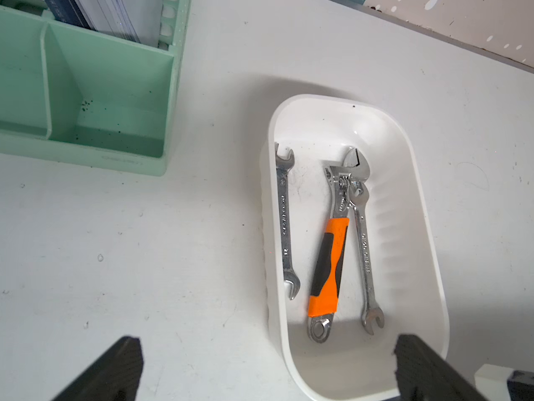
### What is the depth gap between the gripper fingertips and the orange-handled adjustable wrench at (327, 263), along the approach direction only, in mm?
Roughly 167 millimeters

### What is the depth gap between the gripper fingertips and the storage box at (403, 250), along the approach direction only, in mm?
Roughly 174 millimeters

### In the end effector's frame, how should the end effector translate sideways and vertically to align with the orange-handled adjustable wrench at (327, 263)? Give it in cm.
Right: 6.0 centimeters; down: 11.2 centimeters

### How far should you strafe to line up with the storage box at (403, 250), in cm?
Right: 14.0 centimeters

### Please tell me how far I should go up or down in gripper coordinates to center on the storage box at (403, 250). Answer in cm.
Down: 10.3 centimeters

